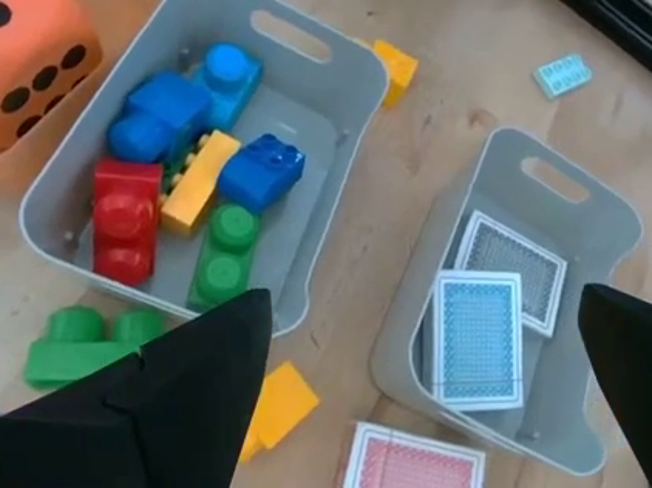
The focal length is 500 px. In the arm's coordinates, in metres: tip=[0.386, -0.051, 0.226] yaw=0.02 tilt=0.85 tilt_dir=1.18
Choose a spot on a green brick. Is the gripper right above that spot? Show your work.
Green brick: pixel (82, 340)
Spot straight below the gripper: (239, 385)
Offset right in the picture: about -0.086 m
Offset up in the picture: about 0.017 m
Picture right, in the arm's axes = (cos(yaw), sin(yaw)) = (cos(0.02), sin(0.02)) = (1.000, 0.020)
Picture up, in the arm's axes = (-sin(yaw), cos(yaw)) = (-0.020, 1.000)
Move = offset right * picture right + offset up * picture up = -0.086 * (1.000, 0.020) + 0.017 * (-0.020, 1.000) = (-0.086, 0.015) m
New position = tip + move = (0.386, -0.051) + (-0.086, 0.015) = (0.300, -0.036) m
Length of the move = sqrt((-0.086)^2 + 0.015^2) = 0.087 m
Lined up (within 0.02 m)? 0.087 >= 0.02, so no
